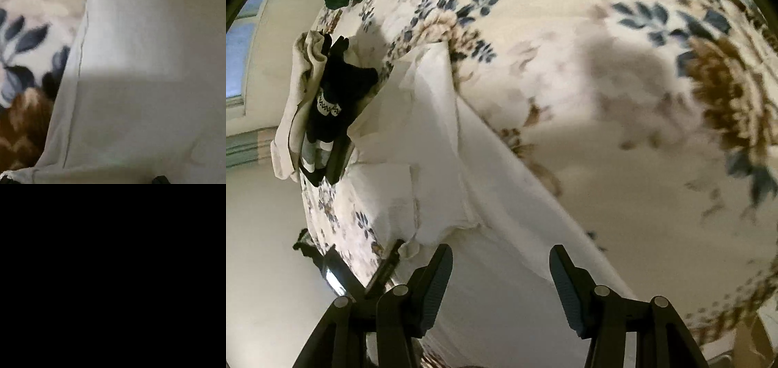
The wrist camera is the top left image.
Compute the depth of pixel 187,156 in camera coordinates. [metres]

0.105 metres.

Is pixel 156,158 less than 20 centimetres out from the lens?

yes

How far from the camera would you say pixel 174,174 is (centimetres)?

10.1 centimetres, roughly.

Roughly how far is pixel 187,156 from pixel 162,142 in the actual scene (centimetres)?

Close to 1.7 centimetres.

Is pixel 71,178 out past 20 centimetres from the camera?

no

